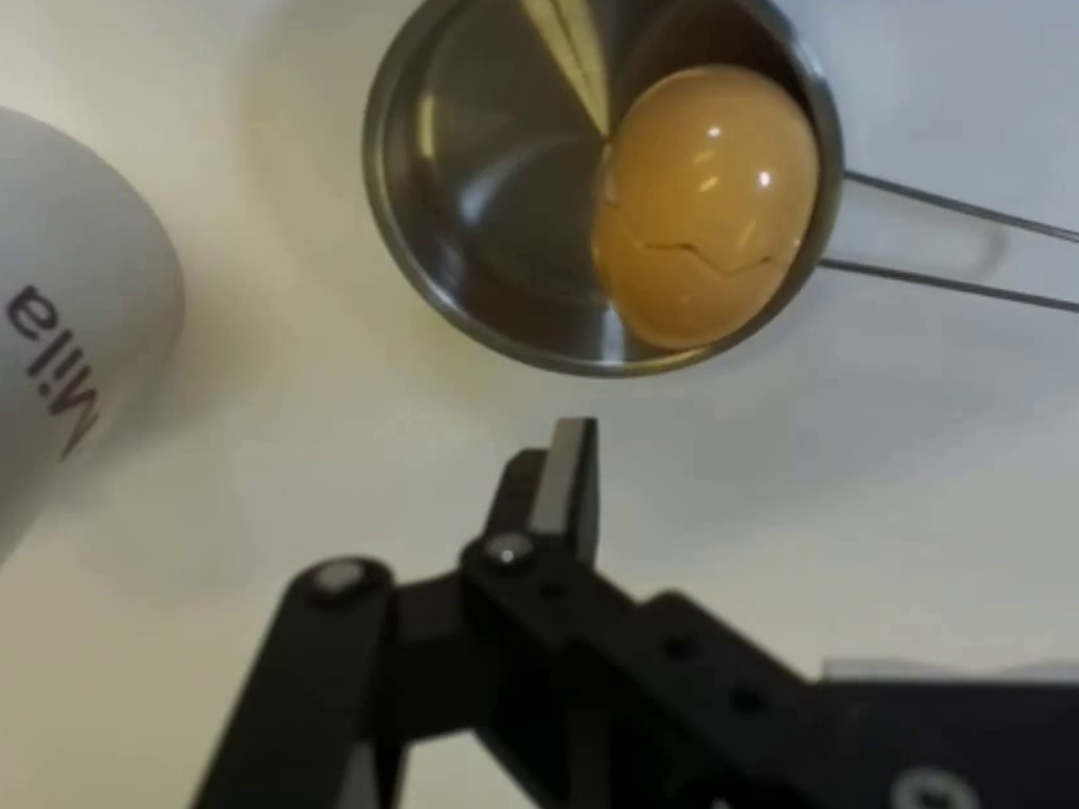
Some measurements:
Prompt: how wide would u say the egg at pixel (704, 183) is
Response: 4.4cm.

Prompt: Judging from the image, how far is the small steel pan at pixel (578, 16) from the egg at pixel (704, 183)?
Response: 4.7cm.

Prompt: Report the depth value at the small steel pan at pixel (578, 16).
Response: 19.4cm.

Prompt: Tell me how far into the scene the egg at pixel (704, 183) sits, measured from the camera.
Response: 17.9cm.

